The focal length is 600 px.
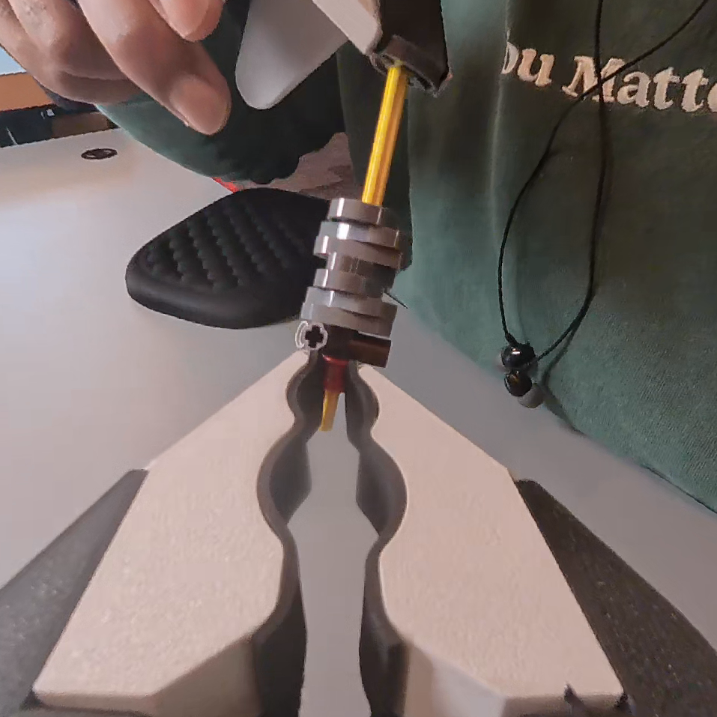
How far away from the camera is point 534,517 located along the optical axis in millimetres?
87

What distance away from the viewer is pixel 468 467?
0.096 metres

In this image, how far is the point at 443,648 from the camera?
66 mm

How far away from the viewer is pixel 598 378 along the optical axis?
271 mm

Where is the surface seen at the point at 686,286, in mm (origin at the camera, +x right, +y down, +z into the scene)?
(124, -24, 236)

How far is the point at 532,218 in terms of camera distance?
0.276 m

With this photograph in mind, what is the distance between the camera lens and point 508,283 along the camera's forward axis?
295 mm

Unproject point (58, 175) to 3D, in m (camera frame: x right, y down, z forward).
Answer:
(-0.280, -0.165, 0.577)

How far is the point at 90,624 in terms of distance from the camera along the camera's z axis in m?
0.067

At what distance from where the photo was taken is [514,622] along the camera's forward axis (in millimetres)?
70

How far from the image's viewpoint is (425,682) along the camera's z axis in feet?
0.214
